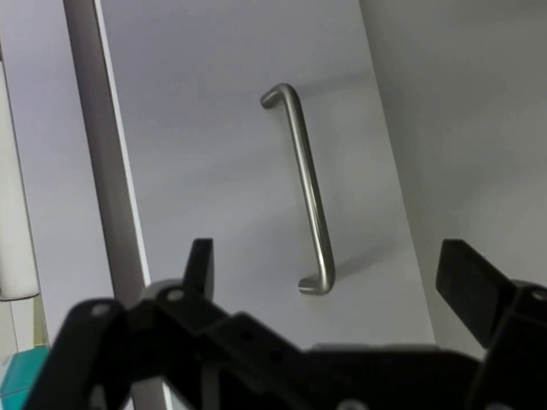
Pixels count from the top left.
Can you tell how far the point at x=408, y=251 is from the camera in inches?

approximately 9.7 inches

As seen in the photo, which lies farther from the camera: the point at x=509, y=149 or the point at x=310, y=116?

the point at x=509, y=149

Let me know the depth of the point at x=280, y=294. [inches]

approximately 8.4 inches

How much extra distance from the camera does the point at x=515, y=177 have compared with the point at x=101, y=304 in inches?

approximately 11.6 inches

